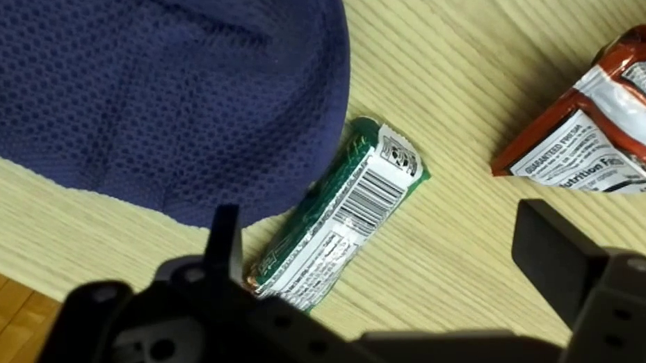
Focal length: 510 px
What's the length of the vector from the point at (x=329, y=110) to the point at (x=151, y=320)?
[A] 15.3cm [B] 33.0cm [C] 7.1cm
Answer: [A]
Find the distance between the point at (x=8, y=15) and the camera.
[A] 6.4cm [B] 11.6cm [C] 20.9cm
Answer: [C]
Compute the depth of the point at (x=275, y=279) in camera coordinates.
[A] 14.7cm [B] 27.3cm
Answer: [B]
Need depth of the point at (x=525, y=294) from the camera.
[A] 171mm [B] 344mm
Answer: [B]
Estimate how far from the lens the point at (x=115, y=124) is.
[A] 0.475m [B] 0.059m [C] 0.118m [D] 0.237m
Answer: [D]
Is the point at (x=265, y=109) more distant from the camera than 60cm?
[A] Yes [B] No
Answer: [B]
